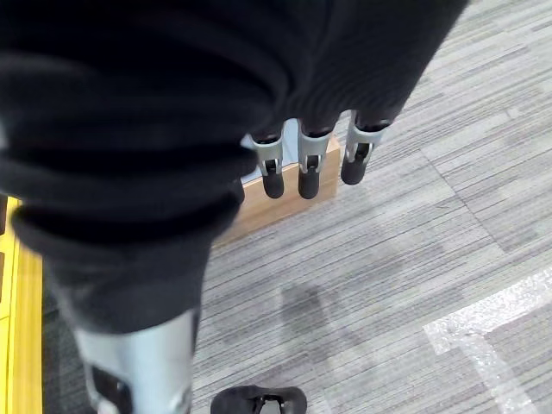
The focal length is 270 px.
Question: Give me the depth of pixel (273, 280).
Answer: 0.611 metres.

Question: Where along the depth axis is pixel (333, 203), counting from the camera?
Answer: 0.672 metres.

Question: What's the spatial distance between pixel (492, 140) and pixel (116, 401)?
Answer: 0.841 metres.

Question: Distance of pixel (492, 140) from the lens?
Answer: 0.639 metres.

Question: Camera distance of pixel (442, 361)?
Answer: 0.505 metres.

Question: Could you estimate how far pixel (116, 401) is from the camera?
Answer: 0.082 metres.

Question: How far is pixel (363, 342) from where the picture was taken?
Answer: 0.538 metres.

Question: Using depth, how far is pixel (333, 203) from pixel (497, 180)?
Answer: 0.359 metres.

